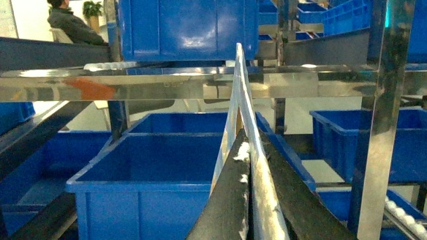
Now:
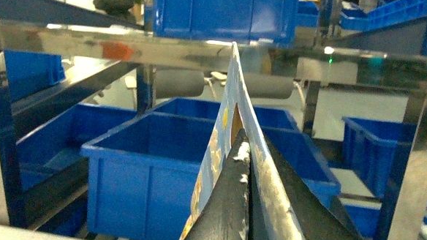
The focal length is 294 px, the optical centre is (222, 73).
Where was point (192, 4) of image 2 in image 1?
[159, 27]
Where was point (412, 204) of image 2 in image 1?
[374, 191]
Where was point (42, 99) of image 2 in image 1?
[16, 139]
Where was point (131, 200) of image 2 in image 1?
[124, 226]
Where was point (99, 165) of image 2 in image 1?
[87, 198]
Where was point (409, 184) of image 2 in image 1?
[370, 175]
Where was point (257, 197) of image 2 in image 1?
on the gripper
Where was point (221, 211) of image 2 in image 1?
on the gripper
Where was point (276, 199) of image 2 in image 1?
on the gripper
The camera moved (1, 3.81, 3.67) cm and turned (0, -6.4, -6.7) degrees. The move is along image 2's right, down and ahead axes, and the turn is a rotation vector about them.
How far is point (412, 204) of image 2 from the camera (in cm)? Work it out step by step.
In image 1: (374, 191)
Lens distortion: small
Without the rotation = (374, 191) rotated by (0, 6.4, 6.7) degrees = (402, 219)
Disparity in y = 219 − 204 = 15 px
Pixels from centre = 219 − 73 = 146 px
Depth = (focal length × move down − pixels from centre × move ahead) ÷ disparity = (294 × 3.81 − 146 × 3.67) ÷ 15 = (1120.14 − 535.82) ÷ 15 = 584.32 ÷ 15 = 39.0 cm
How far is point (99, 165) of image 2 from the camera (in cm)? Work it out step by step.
In image 1: (87, 198)
Lens distortion: small
Without the rotation = (87, 198) rotated by (0, 6.4, 6.7) degrees = (112, 178)
Disparity in x = 112 − 99 = 13 px
Pixels from centre = 112 − 222 = -110 px
Depth = (focal length × move right − pixels from centre × move ahead) ÷ disparity = (294 × 1 − (-110) × 3.67) ÷ 13 = (294 − (-403.7)) ÷ 13 = 697.7 ÷ 13 = 53.7 cm
